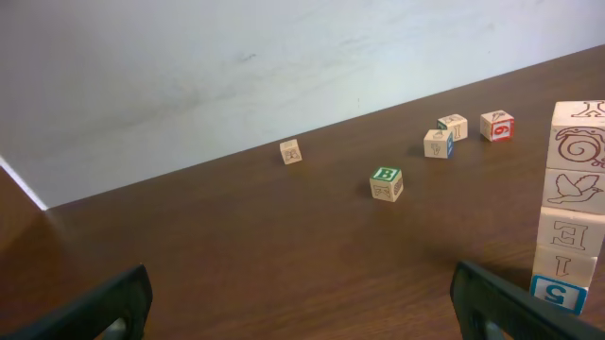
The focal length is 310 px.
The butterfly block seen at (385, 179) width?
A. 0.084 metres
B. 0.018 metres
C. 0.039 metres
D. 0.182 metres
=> C.
